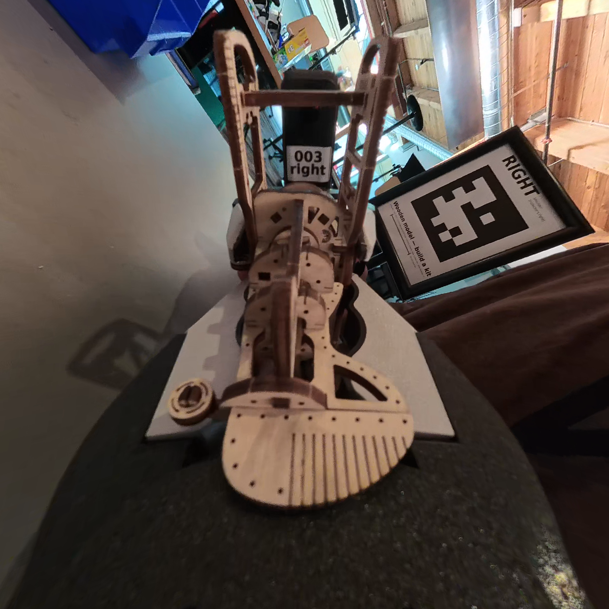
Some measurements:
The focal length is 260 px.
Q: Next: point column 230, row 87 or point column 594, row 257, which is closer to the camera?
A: point column 230, row 87
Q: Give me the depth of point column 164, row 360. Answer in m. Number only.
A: 0.081
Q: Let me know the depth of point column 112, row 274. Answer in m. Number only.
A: 0.161
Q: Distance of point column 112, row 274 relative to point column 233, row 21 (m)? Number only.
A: 1.573
